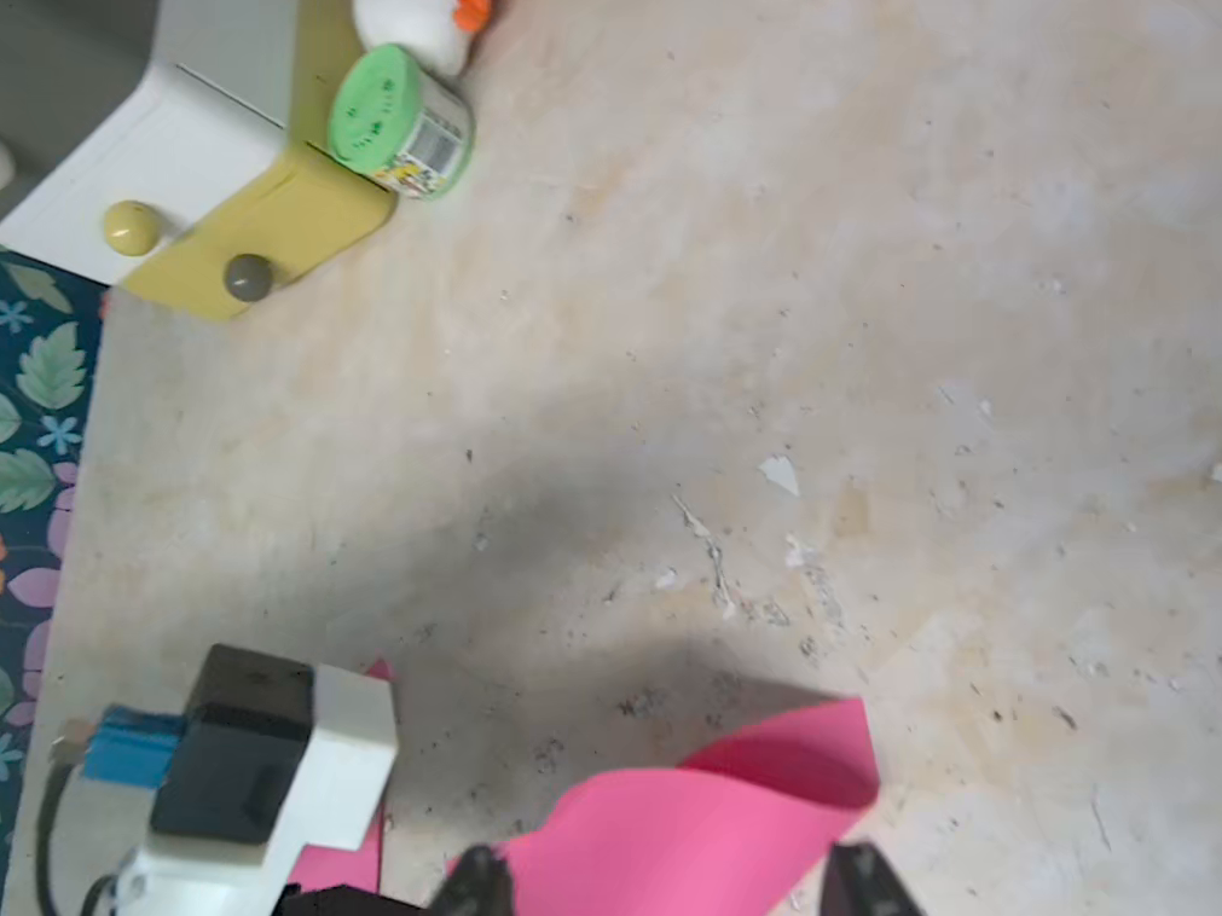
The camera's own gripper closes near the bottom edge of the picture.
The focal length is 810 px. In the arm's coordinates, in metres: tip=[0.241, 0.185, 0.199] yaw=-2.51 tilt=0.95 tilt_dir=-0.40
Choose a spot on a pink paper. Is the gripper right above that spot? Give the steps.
Pink paper: pixel (666, 854)
Spot straight below the gripper: (1025, 781)
Gap right in the image ≈ -0.091 m
Gap up in the image ≈ -0.020 m
Image right, in the arm's axes = (cos(yaw), sin(yaw)) = (cos(-2.51), sin(-2.51)) = (-0.807, -0.590)
Image up, in the arm's axes = (-sin(yaw), cos(yaw)) = (0.590, -0.807)
Move = gap right * image right + gap up * image up = -0.091 * (-0.807, -0.590) + (-0.020) * (0.590, -0.807) = (0.062, 0.070) m
Target = tip + move = (0.241, 0.185) + (0.062, 0.070) = (0.303, 0.255) m
Length of the move = sqrt(0.062^2 + 0.070^2) = 0.094 m
Lined up (within 0.02 m)? 0.094 >= 0.02, so no
